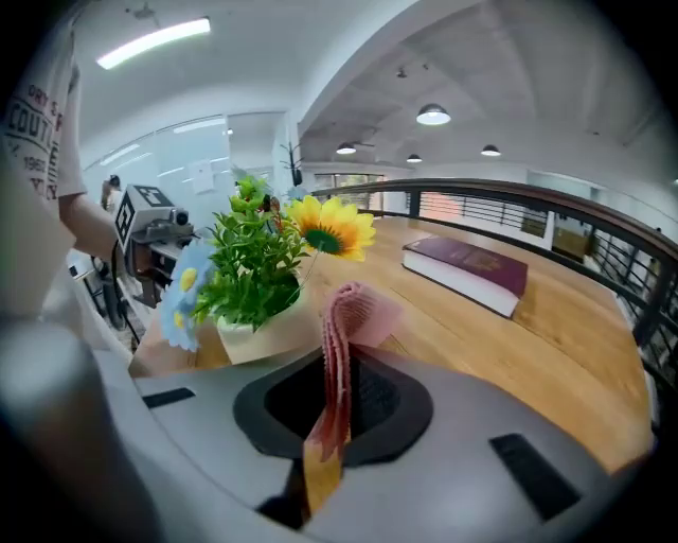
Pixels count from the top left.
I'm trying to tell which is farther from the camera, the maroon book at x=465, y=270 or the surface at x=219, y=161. the surface at x=219, y=161
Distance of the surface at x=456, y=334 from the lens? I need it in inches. about 6.5 inches
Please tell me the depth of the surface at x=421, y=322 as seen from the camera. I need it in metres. about 0.191 metres
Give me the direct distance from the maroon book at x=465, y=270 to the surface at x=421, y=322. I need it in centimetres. about 11.2 centimetres
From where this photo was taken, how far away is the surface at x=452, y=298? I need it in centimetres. about 22.3 centimetres
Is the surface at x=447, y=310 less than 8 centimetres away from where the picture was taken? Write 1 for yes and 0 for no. 0
